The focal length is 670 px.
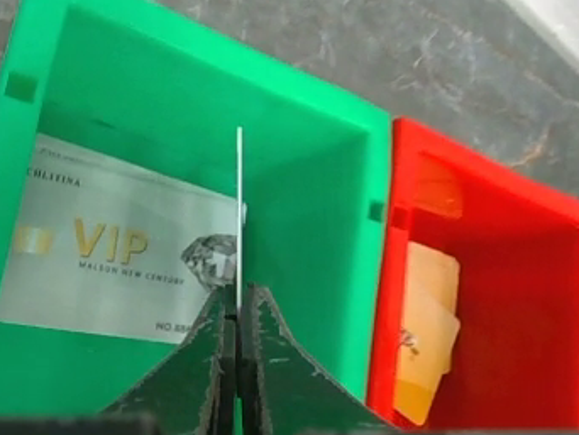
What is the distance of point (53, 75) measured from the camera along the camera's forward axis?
191mm

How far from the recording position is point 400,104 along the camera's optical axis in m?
0.339

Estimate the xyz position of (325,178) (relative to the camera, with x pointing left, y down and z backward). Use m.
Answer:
(-0.012, -0.013, -0.226)

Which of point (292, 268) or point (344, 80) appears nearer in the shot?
point (292, 268)

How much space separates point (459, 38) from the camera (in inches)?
14.76

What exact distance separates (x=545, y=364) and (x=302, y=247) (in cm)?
12.6

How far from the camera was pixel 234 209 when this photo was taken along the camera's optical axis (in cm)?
25.4

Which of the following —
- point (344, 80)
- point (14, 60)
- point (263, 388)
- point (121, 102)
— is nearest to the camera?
point (263, 388)

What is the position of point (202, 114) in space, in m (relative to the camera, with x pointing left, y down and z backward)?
(0.028, -0.033, -0.208)

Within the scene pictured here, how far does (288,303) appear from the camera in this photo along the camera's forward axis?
0.231 metres

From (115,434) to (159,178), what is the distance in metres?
0.209

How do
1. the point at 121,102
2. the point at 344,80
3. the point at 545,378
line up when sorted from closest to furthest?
the point at 121,102 → the point at 545,378 → the point at 344,80

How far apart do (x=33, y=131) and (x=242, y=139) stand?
0.271 feet

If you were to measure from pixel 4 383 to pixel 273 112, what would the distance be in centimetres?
12.1

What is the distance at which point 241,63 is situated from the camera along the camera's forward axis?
0.190 metres

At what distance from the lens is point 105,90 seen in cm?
19.7

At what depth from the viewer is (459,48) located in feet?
1.225

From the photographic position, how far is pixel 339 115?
208mm

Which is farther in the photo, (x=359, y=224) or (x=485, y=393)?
(x=485, y=393)

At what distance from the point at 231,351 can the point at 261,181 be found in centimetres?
15.3

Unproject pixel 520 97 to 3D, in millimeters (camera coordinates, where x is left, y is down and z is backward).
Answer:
(-136, -71, -401)

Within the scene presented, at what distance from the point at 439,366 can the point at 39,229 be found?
186 millimetres

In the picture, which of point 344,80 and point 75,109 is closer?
point 75,109
